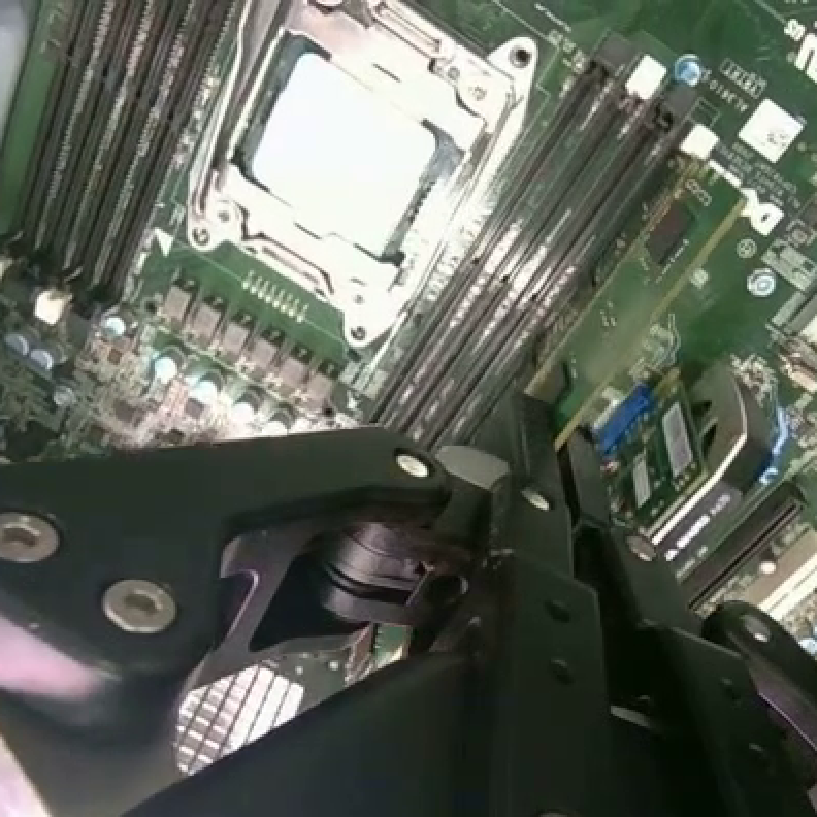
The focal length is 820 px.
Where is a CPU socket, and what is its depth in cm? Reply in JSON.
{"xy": [357, 139], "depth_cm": 22.5}
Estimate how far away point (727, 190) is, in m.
0.228
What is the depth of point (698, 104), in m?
0.215
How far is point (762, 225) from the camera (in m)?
0.232
